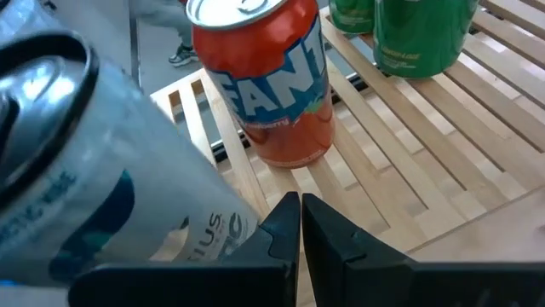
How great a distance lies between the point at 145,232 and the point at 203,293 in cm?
3.9

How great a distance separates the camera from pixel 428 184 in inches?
7.01

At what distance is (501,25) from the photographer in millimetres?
227

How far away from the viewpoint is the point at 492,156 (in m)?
0.177

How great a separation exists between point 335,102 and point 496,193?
13.0 cm

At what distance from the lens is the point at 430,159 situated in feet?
0.623

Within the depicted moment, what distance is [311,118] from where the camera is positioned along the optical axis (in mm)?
161

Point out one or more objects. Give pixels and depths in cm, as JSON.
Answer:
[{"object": "orange-red Fanta can", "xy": [277, 81], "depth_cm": 12.9}, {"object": "tall pale can", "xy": [94, 188], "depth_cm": 5.3}]

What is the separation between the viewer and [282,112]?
14.8 cm

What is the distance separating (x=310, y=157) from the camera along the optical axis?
192 mm

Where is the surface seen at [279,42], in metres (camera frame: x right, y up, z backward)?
(0.002, 0.048, -0.117)

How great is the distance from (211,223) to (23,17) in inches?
3.94

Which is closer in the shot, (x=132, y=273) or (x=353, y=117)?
(x=132, y=273)

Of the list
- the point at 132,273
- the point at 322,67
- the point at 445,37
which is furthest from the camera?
the point at 445,37

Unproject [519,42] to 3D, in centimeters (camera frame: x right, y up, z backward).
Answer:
(19.2, 8.9, -21.4)

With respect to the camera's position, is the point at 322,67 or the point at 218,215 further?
the point at 322,67

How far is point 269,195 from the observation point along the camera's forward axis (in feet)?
0.665

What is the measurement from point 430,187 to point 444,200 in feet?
0.038
